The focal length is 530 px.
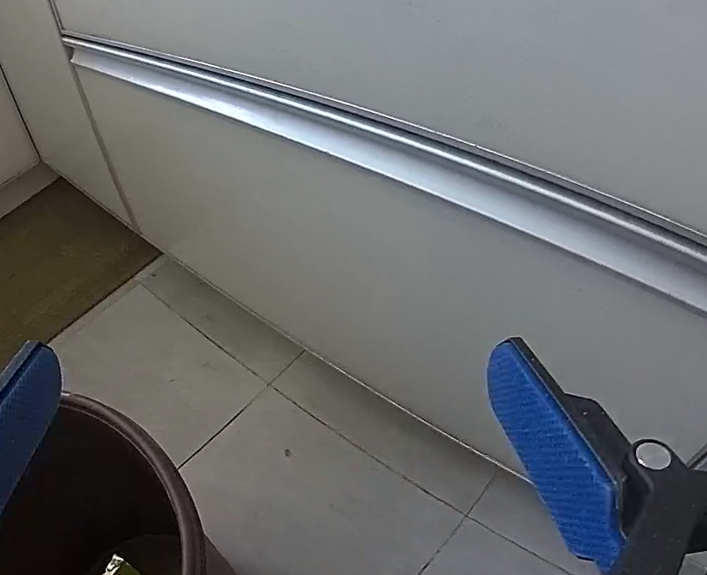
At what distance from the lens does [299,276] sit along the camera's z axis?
0.493m

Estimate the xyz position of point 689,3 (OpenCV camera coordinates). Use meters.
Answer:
(0.136, -0.099, 0.152)

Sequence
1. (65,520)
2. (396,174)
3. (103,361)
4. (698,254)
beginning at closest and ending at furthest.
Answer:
(698,254) < (396,174) < (65,520) < (103,361)

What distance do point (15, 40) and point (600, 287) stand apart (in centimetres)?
81.9

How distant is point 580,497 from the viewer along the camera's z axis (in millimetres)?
76

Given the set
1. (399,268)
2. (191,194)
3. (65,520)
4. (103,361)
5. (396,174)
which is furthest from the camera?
(103,361)

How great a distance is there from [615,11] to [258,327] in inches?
24.68

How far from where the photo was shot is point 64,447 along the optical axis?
36.3 cm

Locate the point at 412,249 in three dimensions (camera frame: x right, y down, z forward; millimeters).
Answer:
(40, -25, 360)

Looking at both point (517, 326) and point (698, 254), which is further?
point (517, 326)

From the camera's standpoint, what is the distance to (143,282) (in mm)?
794

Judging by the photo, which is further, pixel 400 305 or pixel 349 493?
pixel 349 493

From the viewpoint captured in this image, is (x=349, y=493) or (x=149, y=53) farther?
(x=349, y=493)

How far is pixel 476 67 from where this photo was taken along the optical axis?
23.6 cm

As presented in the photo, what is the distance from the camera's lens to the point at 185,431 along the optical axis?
622 mm

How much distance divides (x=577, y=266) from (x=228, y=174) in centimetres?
30.9

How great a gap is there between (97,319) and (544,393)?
77.7 centimetres

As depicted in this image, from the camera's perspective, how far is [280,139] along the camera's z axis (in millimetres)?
367

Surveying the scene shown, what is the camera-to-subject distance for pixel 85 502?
0.427 meters

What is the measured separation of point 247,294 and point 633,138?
475mm

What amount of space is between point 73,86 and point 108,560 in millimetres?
583

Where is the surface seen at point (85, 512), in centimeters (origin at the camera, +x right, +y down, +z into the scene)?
(-24.9, 23.2, 43.6)

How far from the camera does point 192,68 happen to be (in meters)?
0.383
